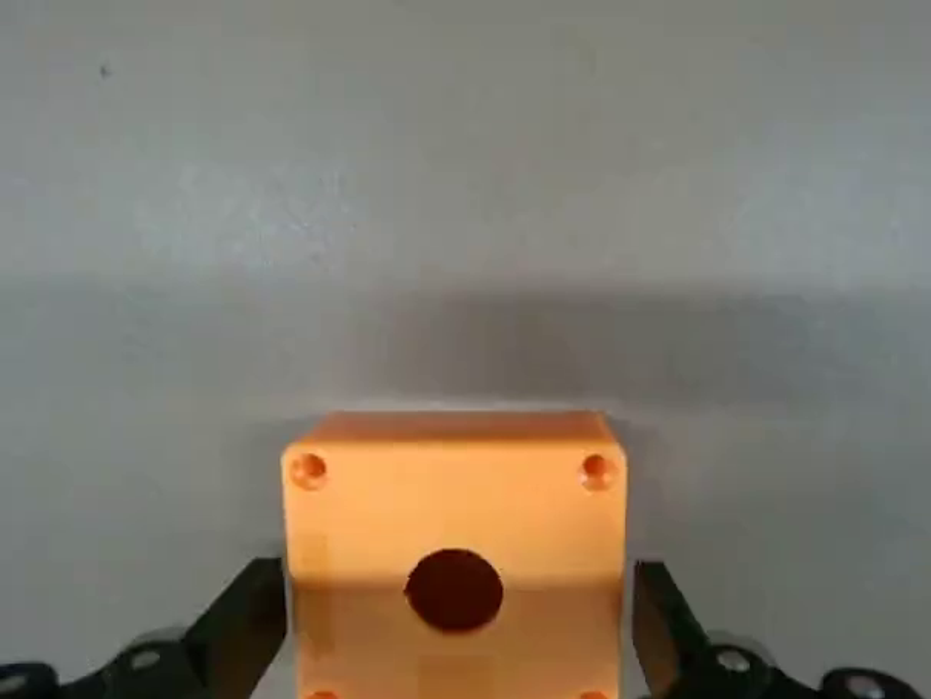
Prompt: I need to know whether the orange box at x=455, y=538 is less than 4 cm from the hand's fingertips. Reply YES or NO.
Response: YES

